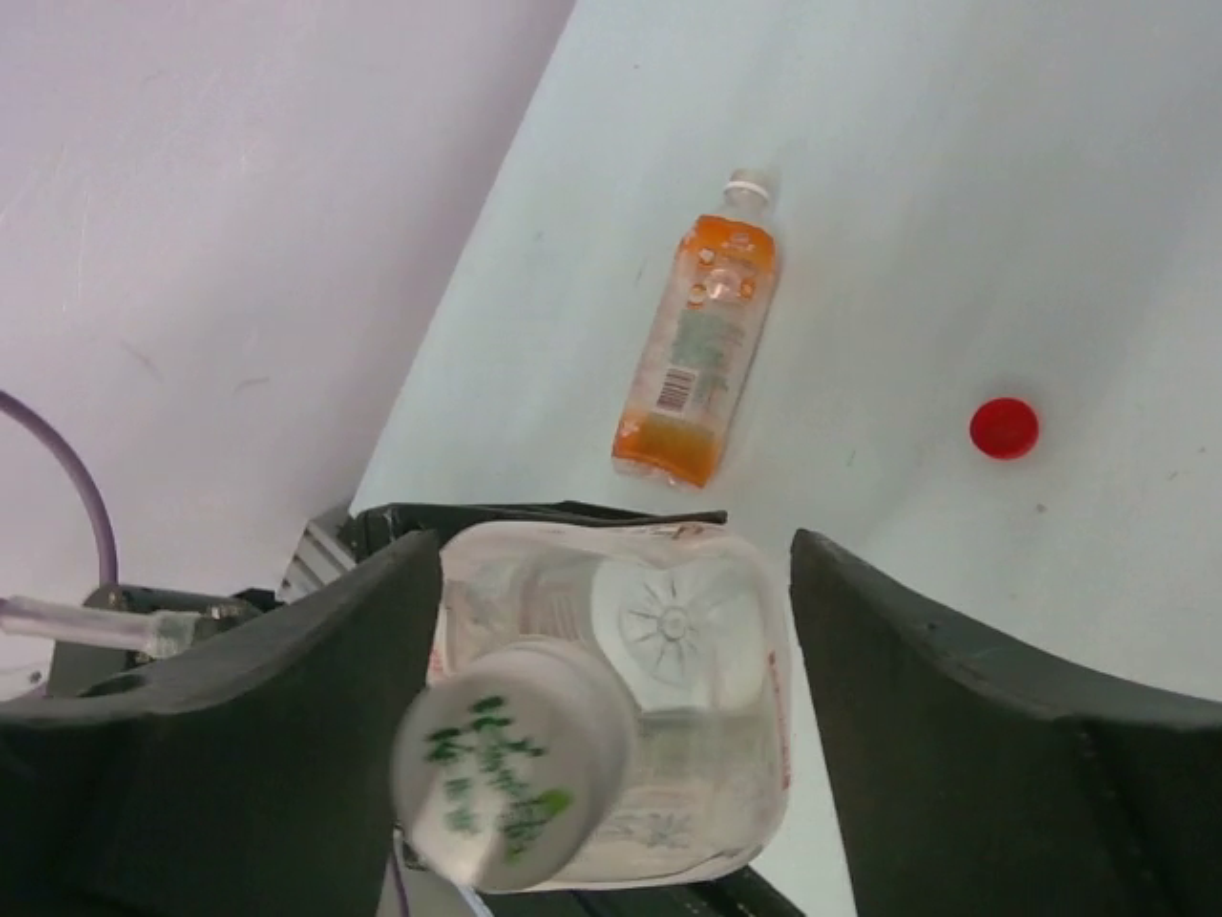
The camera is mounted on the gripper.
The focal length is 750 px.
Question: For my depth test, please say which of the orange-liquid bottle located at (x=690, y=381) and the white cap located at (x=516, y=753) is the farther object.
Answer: the orange-liquid bottle

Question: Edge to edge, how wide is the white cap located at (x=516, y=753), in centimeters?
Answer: 3.4 centimeters

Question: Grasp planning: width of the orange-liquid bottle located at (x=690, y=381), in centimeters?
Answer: 6.7 centimeters

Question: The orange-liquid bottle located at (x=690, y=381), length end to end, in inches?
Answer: 8.4 inches

